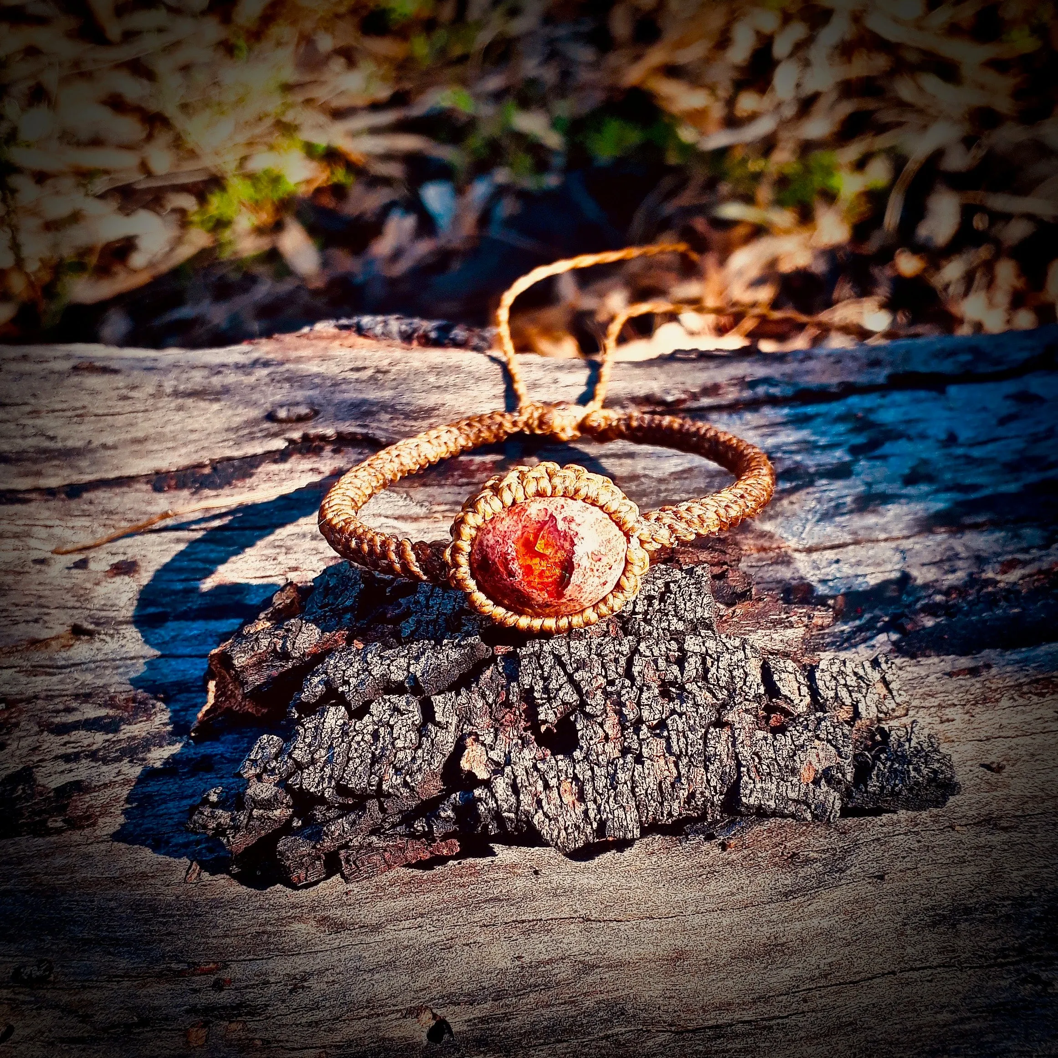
* **the fire opal stone_width (cm):** 2.2
* **the dark bark fragment at (546,726) to the macrame bracelet at (548,507) straight line (cm):** 3.1
* **estimated depth of the fire opal stone (cm):** 15.3
* **true width of the macrame bracelet at (548,507) (cm):** 6.2
* **viewer distance to the macrame bracelet at (548,507) (cm):** 15.6
